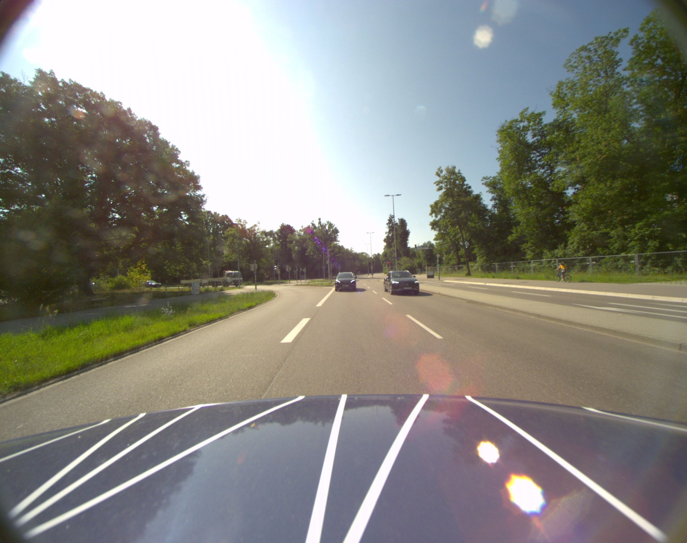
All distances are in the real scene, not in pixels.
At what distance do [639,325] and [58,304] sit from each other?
75.2 feet

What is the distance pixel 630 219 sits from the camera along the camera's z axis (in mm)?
21236

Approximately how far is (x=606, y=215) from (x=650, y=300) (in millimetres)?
16482

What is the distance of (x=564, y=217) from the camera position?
28.7m

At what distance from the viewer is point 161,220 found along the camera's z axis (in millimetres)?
26559

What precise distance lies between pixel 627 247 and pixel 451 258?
3808 centimetres

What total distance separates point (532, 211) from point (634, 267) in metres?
12.2

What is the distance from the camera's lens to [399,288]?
16.6 meters

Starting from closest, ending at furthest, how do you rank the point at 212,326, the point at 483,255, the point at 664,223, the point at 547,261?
the point at 212,326 < the point at 664,223 < the point at 547,261 < the point at 483,255

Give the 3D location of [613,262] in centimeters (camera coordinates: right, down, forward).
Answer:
(2511, -111, 2250)

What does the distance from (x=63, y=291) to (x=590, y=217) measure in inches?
1575

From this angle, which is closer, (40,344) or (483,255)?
(40,344)

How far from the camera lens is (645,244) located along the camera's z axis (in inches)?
770

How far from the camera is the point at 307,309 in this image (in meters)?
11.6

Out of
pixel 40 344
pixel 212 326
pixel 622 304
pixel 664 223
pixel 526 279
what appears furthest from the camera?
pixel 526 279

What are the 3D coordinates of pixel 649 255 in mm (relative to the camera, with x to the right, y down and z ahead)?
(24166, -1480, 19131)

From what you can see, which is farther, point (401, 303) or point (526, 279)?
point (526, 279)

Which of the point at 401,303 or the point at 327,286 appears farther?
the point at 327,286

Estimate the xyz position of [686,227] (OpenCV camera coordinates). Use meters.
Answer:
(26.90, -3.68, 19.02)

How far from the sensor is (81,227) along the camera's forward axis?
14.1 m

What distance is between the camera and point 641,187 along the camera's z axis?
24.1 metres

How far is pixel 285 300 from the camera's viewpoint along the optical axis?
1656 cm

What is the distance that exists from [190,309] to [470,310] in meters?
11.8
